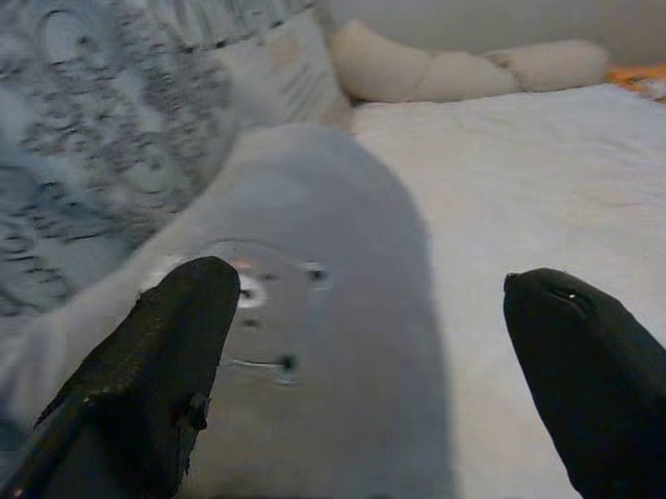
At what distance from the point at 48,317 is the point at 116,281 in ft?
0.122

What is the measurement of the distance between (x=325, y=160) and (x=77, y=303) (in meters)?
0.221

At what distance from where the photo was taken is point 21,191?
0.750 ft

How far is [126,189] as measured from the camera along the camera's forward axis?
0.306 meters

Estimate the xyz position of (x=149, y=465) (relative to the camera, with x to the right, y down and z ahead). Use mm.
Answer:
(-28, 32, 64)

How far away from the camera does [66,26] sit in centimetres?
27.9

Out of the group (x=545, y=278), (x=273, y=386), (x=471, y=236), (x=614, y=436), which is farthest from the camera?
(x=471, y=236)

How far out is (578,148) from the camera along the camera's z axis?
31.71 inches

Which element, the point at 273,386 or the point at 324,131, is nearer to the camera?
the point at 273,386

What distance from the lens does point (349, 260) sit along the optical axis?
29.2 centimetres

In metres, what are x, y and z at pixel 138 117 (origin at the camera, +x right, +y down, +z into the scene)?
(-0.156, -0.106, 0.333)

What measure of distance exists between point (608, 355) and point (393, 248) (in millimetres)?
280

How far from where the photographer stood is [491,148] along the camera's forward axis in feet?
2.755

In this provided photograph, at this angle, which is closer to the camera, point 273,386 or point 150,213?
point 273,386

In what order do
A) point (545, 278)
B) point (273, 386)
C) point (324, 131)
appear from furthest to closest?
1. point (324, 131)
2. point (273, 386)
3. point (545, 278)

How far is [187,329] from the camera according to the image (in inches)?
2.92

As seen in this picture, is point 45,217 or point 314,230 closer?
point 45,217

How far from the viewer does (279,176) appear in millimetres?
322

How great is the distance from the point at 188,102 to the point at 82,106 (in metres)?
0.139

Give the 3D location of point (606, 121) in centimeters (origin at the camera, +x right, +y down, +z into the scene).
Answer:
(56.9, -27.9, 90.0)

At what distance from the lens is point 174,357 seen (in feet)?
0.225

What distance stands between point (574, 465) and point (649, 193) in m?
0.713

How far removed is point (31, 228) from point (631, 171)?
816 mm
